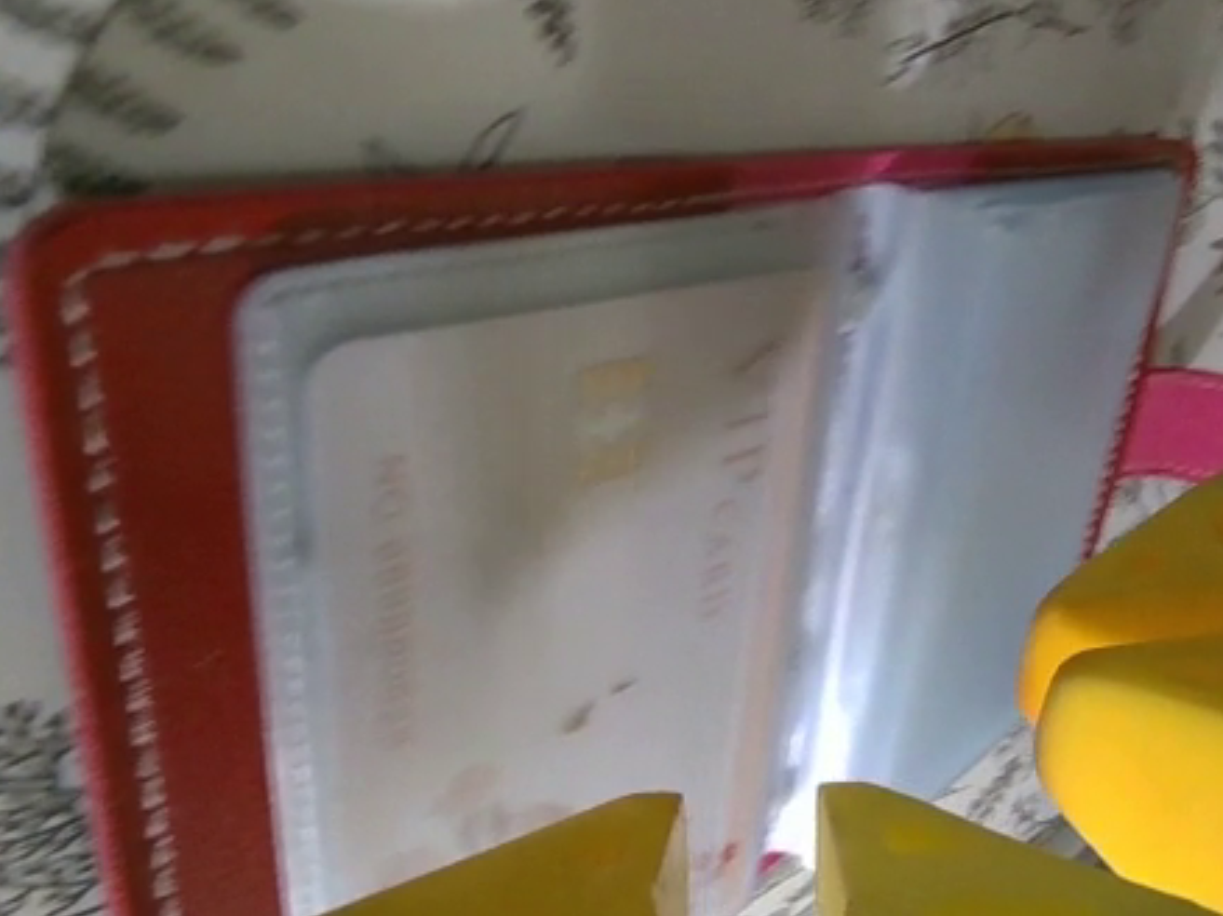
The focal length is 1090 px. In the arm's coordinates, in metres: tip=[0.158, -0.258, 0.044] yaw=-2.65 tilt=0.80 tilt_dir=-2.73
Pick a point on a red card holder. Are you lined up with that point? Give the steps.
Red card holder: pixel (124, 286)
Spot straight below the gripper: (585, 712)
Gap right in the image ≈ -0.029 m
Gap up in the image ≈ 0.053 m
Image right, in the arm's axes = (cos(yaw), sin(yaw)) = (cos(-2.65), sin(-2.65)) = (-0.882, -0.472)
Image up, in the arm's axes = (-sin(yaw), cos(yaw)) = (0.472, -0.882)
Move = gap right × image right + gap up × image up = -0.029 × (-0.882, -0.472) + 0.053 × (0.472, -0.882) = (0.051, -0.033) m
Target = tip + move = (0.158, -0.258) + (0.051, -0.033) = (0.209, -0.291) m
Distance to move = √(0.051² + (-0.033)²) = 0.061 m
Lined up (within 0.02 m)? 0.061 ≥ 0.02, so no
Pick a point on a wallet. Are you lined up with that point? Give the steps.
Wallet: pixel (484, 504)
Spot straight below the gripper: (585, 712)
Gap right in the image ≈ -0.008 m
Gap up in the image ≈ 0.028 m
Image right, in the arm's axes = (cos(yaw), sin(yaw)) = (cos(-2.65), sin(-2.65)) = (-0.882, -0.472)
Image up, in the arm's axes = (-sin(yaw), cos(yaw)) = (0.472, -0.882)
Move = gap right × image right + gap up × image up = -0.008 × (-0.882, -0.472) + 0.028 × (0.472, -0.882) = (0.020, -0.021) m
Target = tip + move = (0.158, -0.258) + (0.020, -0.021) = (0.178, -0.279) m
Distance to move = √(0.020² + (-0.021)²) = 0.029 m
Lined up (within 0.02 m)? 0.029 ≥ 0.02, so no
